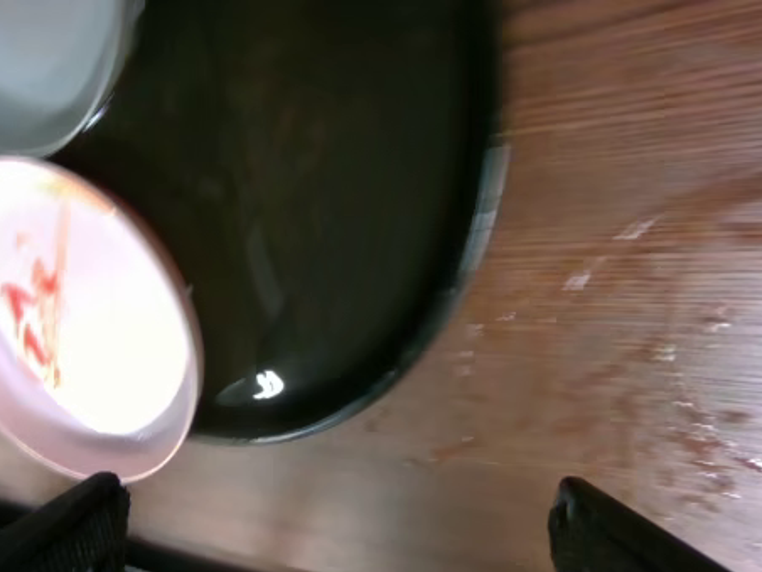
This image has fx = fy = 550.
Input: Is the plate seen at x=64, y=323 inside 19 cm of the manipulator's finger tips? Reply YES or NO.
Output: NO
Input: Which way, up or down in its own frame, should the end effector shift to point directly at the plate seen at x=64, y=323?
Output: down
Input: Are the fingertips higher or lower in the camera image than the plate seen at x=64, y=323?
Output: lower
